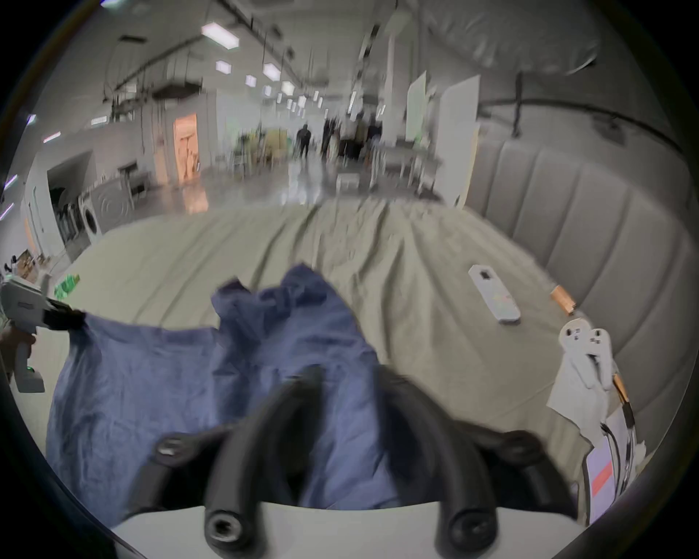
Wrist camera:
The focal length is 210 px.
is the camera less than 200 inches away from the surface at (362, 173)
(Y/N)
Y
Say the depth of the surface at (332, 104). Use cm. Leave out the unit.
490.8
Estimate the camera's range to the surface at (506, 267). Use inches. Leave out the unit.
13.9
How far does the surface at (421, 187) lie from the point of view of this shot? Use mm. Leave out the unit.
2709
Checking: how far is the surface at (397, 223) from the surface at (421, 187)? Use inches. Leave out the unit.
105.9
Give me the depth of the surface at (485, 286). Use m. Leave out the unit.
0.311
